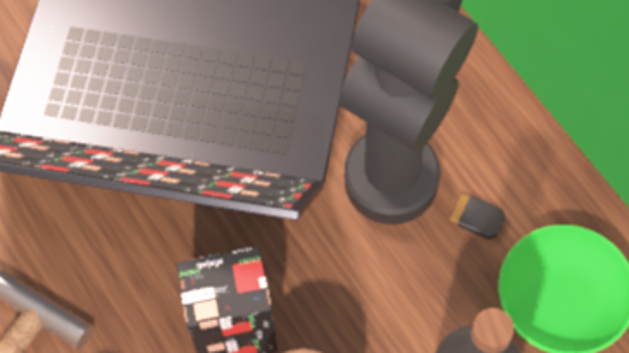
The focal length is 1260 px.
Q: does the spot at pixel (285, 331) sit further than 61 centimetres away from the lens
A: yes
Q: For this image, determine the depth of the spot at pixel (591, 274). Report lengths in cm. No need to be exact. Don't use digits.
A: one hundred twenty-seven centimetres
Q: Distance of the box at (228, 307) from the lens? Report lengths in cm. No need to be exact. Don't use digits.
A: one hundred thirteen centimetres
